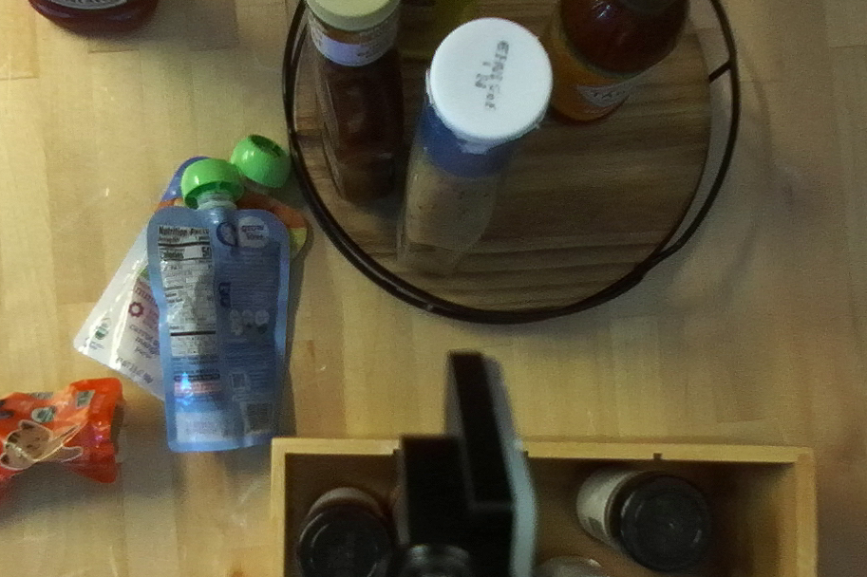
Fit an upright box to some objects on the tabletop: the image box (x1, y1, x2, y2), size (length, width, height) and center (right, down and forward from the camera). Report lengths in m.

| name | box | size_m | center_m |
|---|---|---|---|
| white food pouch | [73, 228, 164, 399] | [0.090, 0.044, 0.031] | [-0.170, 0.015, 0.532] |

